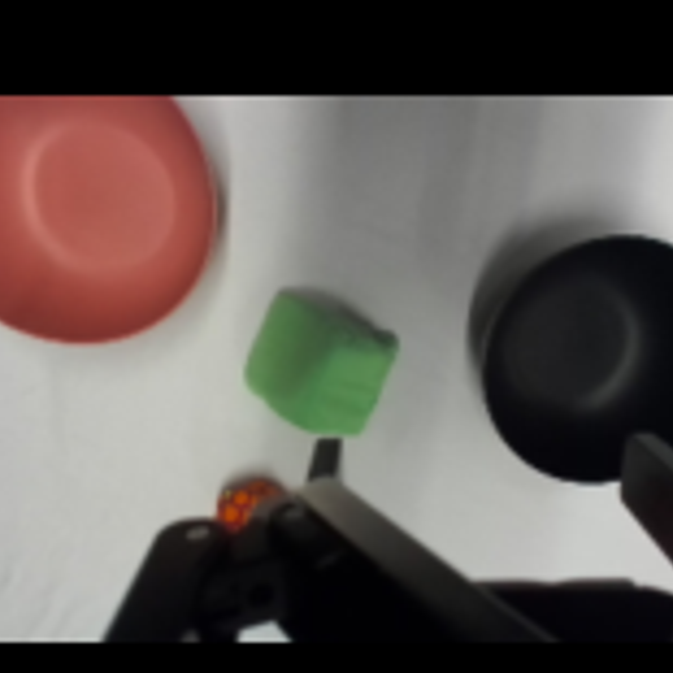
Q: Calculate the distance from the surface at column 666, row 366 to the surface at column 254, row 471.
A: 0.330 m.
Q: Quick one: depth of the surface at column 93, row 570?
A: 0.443 m.
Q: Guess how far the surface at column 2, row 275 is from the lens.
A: 0.358 m.
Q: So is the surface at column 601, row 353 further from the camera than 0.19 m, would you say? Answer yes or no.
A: Yes.
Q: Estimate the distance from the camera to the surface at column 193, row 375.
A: 0.408 m.
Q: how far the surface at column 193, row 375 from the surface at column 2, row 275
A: 0.134 m.
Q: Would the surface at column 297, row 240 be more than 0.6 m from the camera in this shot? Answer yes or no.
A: No.
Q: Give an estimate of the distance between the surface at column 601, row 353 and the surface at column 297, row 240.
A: 0.251 m.
